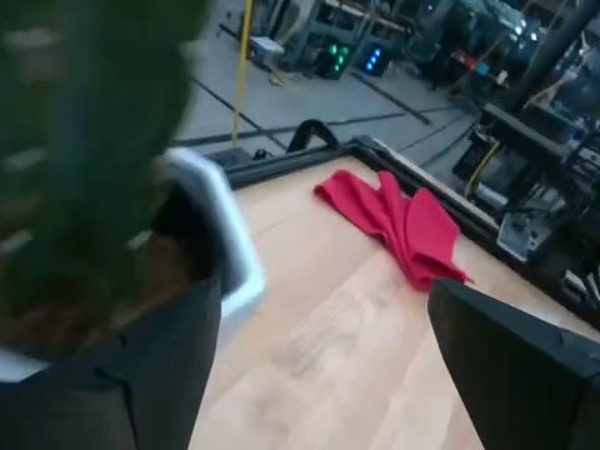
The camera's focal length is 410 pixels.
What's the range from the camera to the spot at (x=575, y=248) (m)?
It's roughly 0.603 meters from the lens.
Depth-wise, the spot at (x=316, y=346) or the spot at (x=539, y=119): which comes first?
That's the spot at (x=316, y=346).
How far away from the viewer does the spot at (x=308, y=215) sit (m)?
0.484 meters, roughly.
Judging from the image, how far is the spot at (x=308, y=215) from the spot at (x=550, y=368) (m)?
Around 0.423 meters.
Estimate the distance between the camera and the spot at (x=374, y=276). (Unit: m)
About 0.445 meters from the camera.
